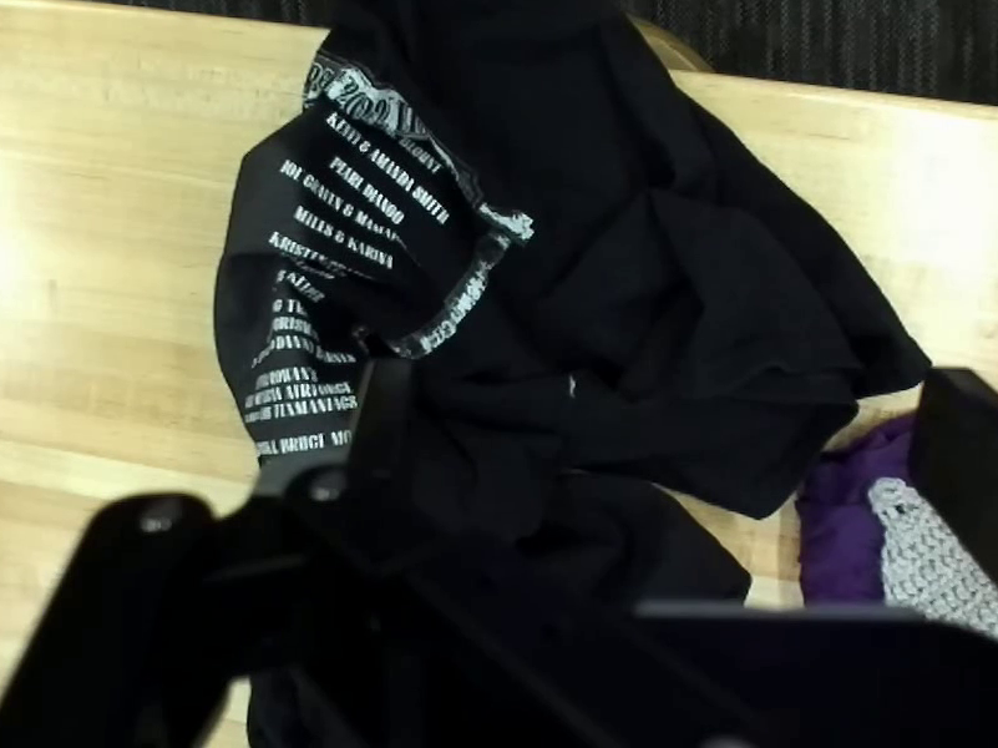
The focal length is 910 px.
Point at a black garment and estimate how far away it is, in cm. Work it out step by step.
Position in the image: (508, 220)
Edge pixels: (270, 137), (824, 442)
Apparent size = √((824 − 270)² + (442 − 137)²) = 632 px
Real size ≈ 30.6 cm
Depth = focal length × real size ÷ apparent size = 910 × 30.6 ÷ 632 = 44.1 cm
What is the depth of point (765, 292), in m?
0.43
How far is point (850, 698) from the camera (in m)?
0.08
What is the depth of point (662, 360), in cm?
42.7
